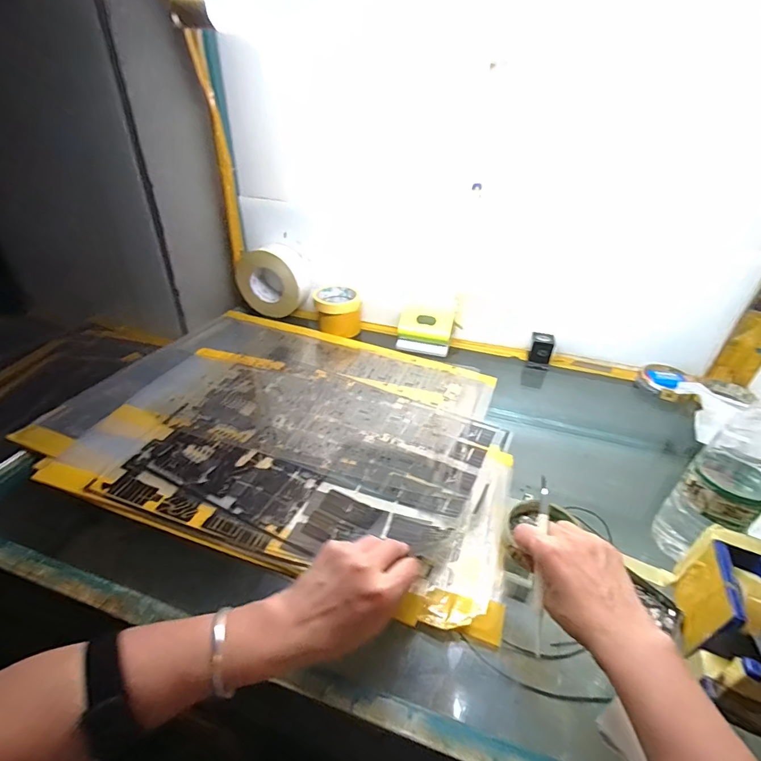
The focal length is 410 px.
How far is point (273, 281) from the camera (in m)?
0.817
